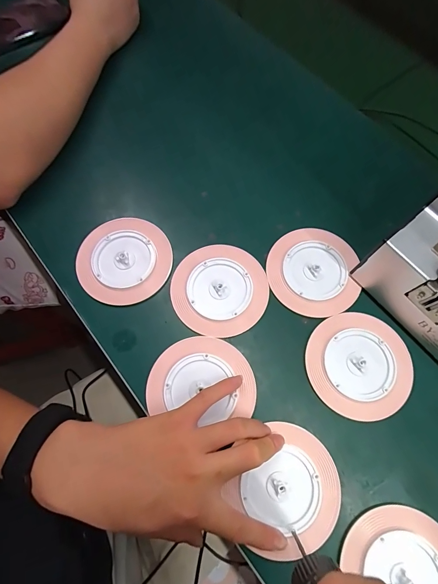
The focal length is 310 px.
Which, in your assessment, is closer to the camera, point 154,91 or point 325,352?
point 325,352

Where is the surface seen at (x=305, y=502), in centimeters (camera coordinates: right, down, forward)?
(7.4, 18.0, 26.8)

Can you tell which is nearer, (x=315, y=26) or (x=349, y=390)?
(x=349, y=390)

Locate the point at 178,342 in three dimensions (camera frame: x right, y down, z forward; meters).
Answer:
(-0.041, 0.050, 0.314)

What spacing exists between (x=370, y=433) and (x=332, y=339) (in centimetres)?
9.0

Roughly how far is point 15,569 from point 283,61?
0.695 meters

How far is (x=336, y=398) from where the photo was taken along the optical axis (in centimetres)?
29.8

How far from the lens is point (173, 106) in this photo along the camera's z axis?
48.4cm

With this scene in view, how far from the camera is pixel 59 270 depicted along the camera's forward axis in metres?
0.340

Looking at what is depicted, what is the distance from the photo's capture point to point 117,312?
0.327 metres

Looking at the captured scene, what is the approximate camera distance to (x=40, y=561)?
0.909 ft

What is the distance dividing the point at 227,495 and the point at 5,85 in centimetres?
45.3

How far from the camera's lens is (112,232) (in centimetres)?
35.4

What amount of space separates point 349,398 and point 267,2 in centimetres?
75.3

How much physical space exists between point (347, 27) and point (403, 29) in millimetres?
167

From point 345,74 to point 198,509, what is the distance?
1.057 metres

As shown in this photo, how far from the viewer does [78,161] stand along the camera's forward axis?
1.362 feet

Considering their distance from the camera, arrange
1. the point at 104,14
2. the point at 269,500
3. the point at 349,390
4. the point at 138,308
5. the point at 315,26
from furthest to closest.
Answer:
the point at 315,26 → the point at 104,14 → the point at 138,308 → the point at 349,390 → the point at 269,500

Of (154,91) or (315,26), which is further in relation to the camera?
(315,26)

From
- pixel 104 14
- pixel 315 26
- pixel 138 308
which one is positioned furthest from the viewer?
pixel 315 26

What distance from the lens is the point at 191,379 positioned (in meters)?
0.303

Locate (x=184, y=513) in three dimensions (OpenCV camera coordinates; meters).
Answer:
(-0.024, 0.157, 0.221)

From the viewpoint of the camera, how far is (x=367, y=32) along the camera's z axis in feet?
2.590
